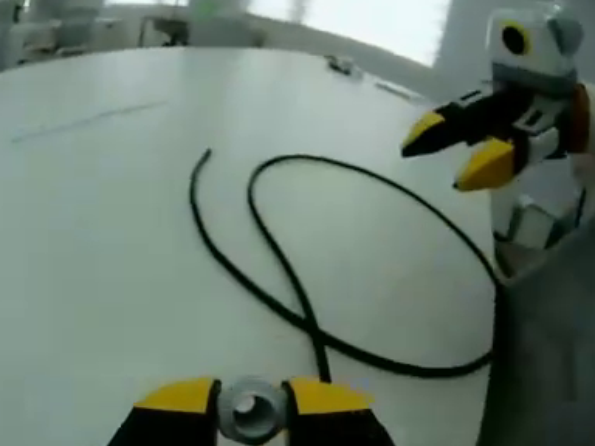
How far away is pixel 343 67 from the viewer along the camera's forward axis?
55.92 inches

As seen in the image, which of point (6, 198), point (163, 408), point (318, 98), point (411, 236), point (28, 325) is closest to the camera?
point (163, 408)

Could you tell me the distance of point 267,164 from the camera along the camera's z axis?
39.2 centimetres

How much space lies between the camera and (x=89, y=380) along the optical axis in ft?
0.439

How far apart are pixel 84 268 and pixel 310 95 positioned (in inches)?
28.85

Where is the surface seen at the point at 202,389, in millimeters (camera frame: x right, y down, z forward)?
(-29, 53, 91)

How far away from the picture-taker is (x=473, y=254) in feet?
1.183

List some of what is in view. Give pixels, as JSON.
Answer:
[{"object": "cable gland", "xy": [250, 411]}]

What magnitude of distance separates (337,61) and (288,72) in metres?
0.506

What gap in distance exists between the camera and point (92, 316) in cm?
16.5

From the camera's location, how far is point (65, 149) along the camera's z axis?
1.013ft

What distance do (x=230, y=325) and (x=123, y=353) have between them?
0.069m

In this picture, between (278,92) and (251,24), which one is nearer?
(278,92)

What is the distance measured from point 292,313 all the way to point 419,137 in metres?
0.150

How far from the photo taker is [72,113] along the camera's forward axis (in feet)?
1.300

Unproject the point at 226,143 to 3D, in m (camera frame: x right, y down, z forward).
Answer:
(-0.092, -0.107, 0.421)

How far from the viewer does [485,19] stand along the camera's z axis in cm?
155.7

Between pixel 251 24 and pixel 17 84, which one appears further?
pixel 251 24
